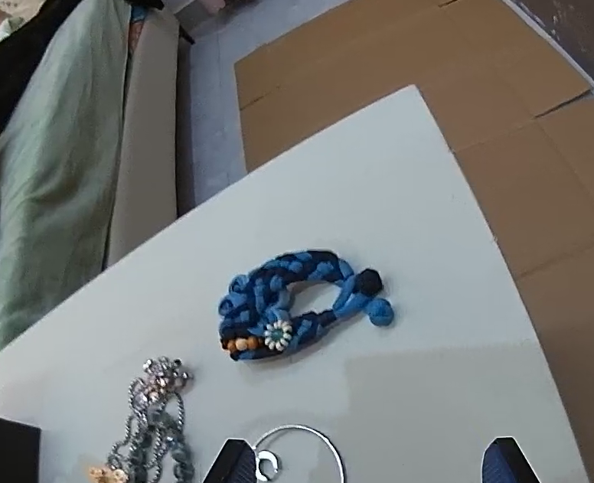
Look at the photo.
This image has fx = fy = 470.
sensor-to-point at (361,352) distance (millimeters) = 197
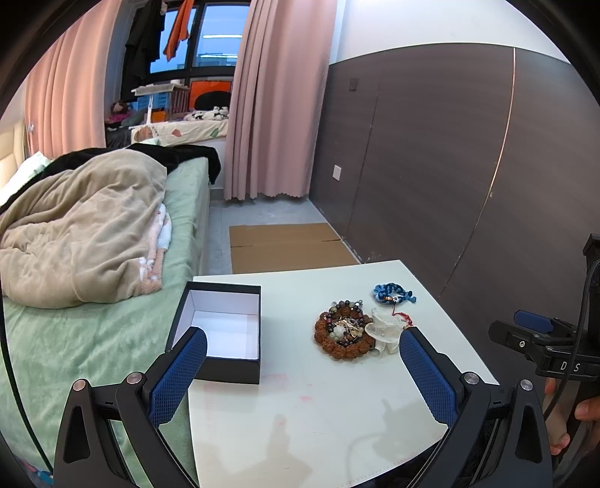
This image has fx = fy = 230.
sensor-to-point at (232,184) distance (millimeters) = 1600
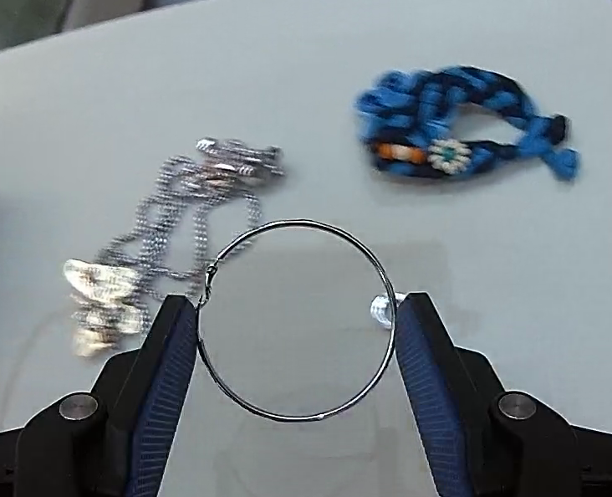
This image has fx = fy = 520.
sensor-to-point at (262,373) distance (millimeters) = 187
